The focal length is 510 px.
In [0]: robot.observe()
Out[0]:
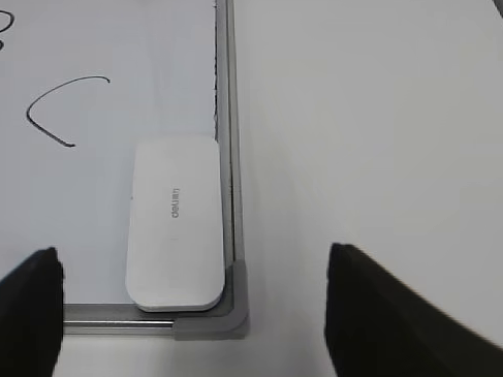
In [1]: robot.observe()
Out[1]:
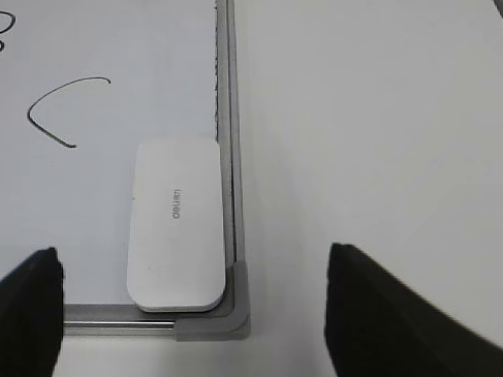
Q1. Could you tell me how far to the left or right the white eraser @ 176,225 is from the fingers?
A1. Left: 0.8 centimeters

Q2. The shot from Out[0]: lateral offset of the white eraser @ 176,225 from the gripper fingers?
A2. Left: 0.8 centimeters

